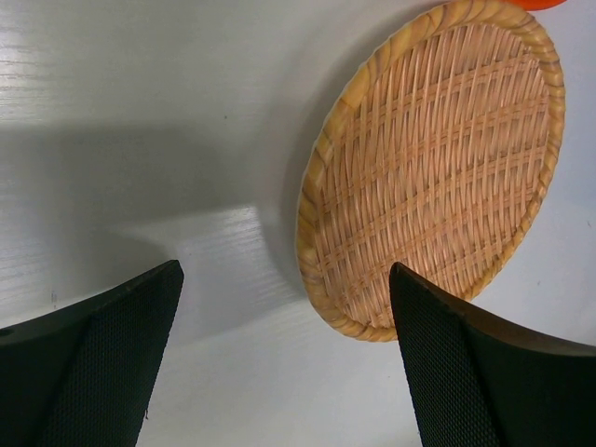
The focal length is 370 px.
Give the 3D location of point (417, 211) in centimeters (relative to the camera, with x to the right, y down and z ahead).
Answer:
(6.3, -0.8, 19.3)

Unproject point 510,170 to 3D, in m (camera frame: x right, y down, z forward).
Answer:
(0.124, -0.033, 0.212)

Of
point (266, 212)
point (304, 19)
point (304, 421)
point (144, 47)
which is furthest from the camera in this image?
point (304, 421)

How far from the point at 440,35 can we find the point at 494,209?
0.116 m

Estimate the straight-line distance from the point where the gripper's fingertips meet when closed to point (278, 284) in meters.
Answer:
0.036

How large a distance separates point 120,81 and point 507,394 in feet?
0.434

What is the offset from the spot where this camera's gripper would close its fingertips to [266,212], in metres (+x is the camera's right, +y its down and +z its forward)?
(-0.008, -0.023, 0.014)

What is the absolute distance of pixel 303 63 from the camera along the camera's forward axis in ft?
0.471

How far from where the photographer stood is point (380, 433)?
0.302 metres

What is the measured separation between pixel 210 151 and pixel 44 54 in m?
0.057

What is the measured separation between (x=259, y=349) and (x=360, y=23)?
0.162 metres

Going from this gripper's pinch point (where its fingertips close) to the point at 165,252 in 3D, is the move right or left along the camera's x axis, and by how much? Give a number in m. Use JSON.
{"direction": "left", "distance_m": 0.048}

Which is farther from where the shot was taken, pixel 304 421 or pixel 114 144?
pixel 304 421

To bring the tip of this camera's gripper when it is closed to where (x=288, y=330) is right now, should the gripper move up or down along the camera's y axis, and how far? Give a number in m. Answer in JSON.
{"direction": "down", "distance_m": 0.040}

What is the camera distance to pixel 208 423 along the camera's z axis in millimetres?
199

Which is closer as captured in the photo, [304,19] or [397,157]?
[304,19]

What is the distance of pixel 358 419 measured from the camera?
27.5 cm

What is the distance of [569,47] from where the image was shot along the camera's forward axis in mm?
219

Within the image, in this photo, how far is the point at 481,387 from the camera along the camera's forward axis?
7.2cm

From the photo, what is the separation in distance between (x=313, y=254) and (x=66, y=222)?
0.095 m

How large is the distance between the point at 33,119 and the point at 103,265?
55mm

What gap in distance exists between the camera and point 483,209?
21.8 centimetres

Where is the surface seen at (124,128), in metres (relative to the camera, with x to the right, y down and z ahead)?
(-0.059, -0.033, 0.123)

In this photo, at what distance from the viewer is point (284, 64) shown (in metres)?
0.140

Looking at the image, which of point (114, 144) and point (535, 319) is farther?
point (535, 319)

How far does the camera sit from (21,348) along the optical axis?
6.4 centimetres

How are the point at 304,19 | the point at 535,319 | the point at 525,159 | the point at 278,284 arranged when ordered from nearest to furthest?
the point at 304,19 → the point at 278,284 → the point at 525,159 → the point at 535,319
